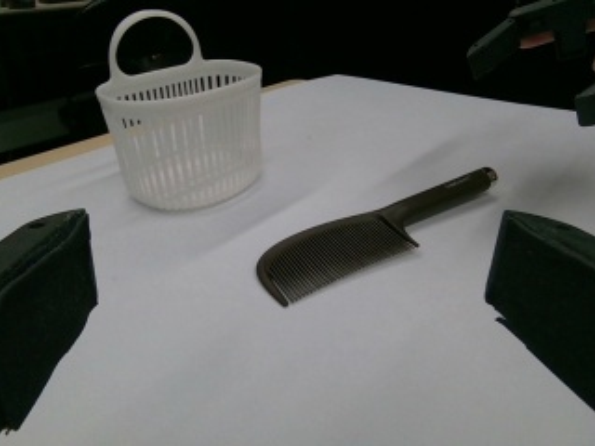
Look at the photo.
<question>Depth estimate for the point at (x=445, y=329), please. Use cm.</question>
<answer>Around 22.8 centimeters.</answer>
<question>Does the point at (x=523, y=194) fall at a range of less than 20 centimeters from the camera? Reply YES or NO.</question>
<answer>NO</answer>
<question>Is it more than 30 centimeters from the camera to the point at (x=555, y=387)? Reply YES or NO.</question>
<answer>NO</answer>
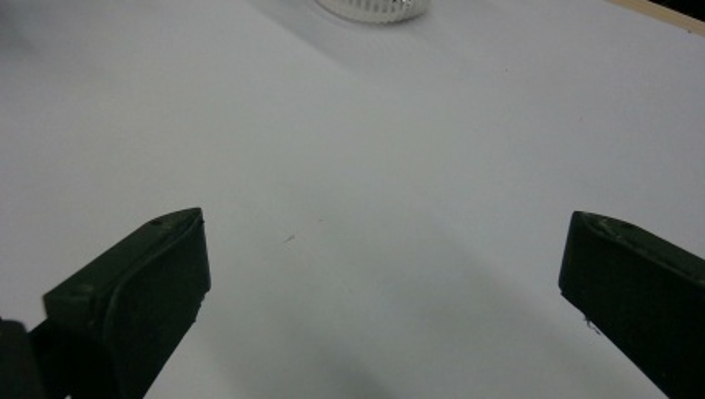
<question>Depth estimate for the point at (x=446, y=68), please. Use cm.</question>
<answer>Around 27.8 centimeters.</answer>
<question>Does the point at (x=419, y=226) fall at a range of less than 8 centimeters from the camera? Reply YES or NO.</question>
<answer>NO</answer>
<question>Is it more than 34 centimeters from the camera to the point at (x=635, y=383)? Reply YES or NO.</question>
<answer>NO</answer>
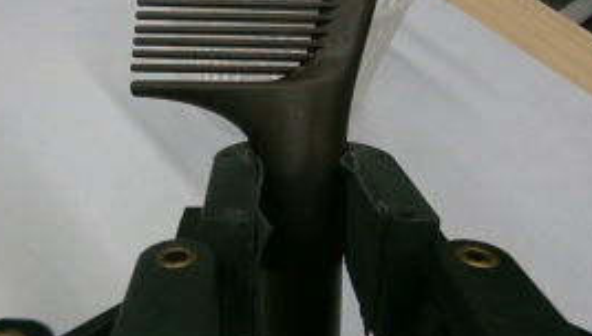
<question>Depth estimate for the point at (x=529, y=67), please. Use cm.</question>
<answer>Around 34.3 centimeters.</answer>
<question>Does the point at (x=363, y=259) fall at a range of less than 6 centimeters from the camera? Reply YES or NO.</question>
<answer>NO</answer>
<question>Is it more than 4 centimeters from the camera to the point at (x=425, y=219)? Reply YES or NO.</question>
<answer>YES</answer>
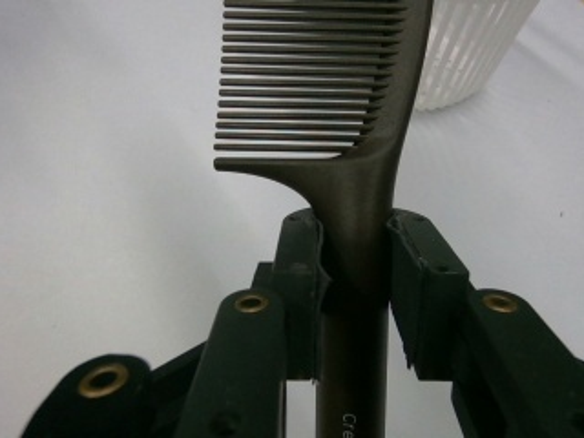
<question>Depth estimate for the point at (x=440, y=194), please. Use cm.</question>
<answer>Around 22.4 centimeters.</answer>
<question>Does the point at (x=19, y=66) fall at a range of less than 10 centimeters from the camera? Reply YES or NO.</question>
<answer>NO</answer>
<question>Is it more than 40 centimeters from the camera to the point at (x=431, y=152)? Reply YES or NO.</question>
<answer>NO</answer>
